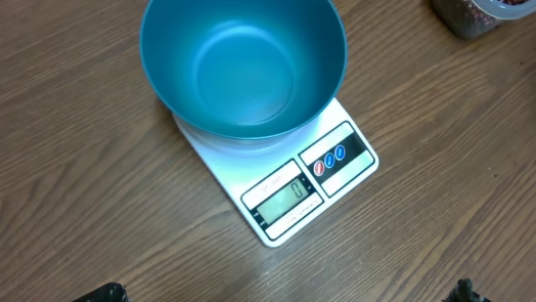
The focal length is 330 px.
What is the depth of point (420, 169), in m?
0.38
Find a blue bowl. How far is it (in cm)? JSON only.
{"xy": [243, 56], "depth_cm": 32.8}
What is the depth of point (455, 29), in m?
0.41
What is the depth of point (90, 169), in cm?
32.8
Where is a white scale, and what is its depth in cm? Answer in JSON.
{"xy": [284, 175], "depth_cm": 33.3}
